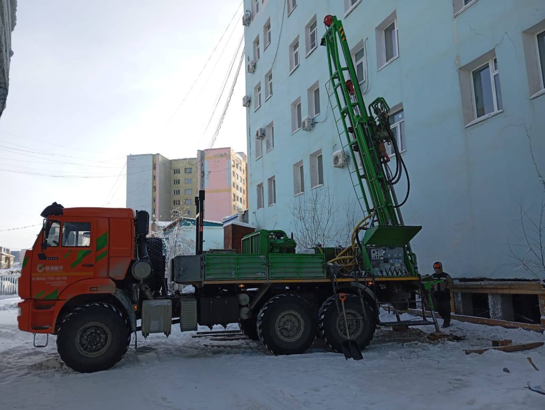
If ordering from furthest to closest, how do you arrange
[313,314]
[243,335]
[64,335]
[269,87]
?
[269,87] > [243,335] > [313,314] > [64,335]

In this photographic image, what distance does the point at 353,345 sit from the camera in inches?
317

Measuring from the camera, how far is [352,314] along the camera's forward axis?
860 cm

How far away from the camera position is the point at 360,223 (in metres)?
9.76

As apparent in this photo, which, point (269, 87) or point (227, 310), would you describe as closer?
point (227, 310)

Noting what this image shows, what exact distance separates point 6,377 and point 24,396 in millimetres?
1364

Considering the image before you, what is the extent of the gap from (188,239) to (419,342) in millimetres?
26541

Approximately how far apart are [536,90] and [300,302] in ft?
22.2

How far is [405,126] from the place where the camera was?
42.5ft

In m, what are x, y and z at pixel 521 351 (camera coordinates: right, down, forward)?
(4.23, 2.50, 7.31)

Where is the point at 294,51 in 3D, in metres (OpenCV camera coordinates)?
(1.07, -7.41, 20.70)

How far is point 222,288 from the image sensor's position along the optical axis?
8.90 m

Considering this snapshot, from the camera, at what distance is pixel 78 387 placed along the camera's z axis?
617cm

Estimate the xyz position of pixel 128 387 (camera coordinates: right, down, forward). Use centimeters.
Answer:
(-206, 260, 612)

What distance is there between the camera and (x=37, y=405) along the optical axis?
17.7ft

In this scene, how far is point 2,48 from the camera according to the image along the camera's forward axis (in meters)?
2.78

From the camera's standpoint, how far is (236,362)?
771cm

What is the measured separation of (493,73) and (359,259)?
5.66 m

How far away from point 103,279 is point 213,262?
2.01m

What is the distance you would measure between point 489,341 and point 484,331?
3.01 feet

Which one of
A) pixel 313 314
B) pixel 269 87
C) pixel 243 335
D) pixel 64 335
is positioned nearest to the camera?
pixel 64 335

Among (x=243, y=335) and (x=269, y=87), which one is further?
(x=269, y=87)
